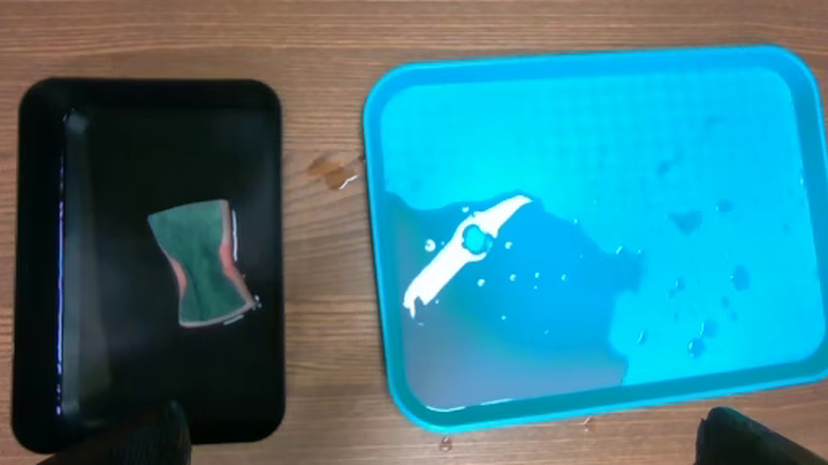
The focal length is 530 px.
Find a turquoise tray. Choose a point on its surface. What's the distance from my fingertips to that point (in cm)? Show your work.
Where the fingertips would meet: at (438, 430), depth ≈ 9.5 cm
Turquoise tray: at (608, 254), depth ≈ 45.7 cm
Ahead = object depth - fingertip depth = 45.7 - 9.5 = 36.2 cm
Right of the fingertips ≈ 14.5 cm
Down from the fingertips ≈ -2.6 cm
Total distance = √(ahead² + right² + down²) = √(36.2² + 14.5² + (-2.6)²) = 39.1 cm
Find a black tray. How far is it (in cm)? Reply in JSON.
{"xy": [138, 147], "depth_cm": 41.9}
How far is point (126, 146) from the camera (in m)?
0.418
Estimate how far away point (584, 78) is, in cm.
46.5
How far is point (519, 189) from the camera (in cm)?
45.2
